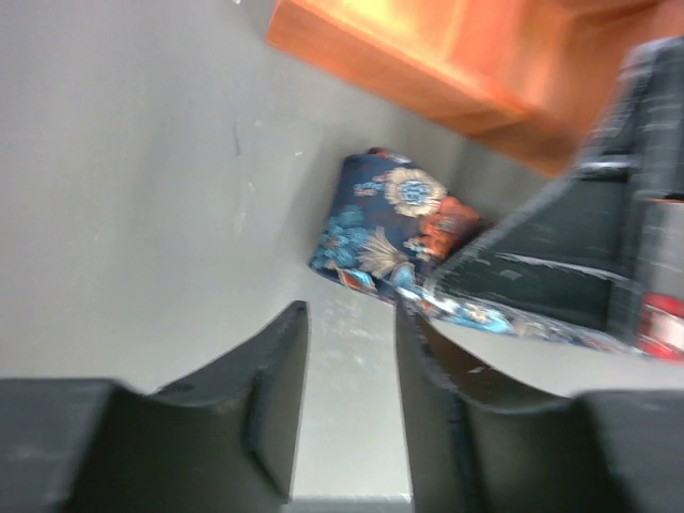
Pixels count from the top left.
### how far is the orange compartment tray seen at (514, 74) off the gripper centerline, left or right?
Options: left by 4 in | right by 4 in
right by 4 in

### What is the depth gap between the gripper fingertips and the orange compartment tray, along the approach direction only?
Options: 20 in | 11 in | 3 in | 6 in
6 in

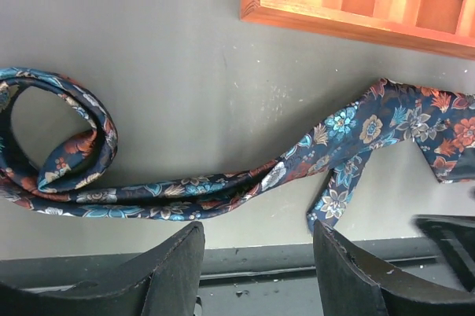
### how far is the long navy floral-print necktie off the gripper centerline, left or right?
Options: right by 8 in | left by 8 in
right by 8 in

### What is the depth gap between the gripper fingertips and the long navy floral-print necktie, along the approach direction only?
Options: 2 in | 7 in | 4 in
7 in

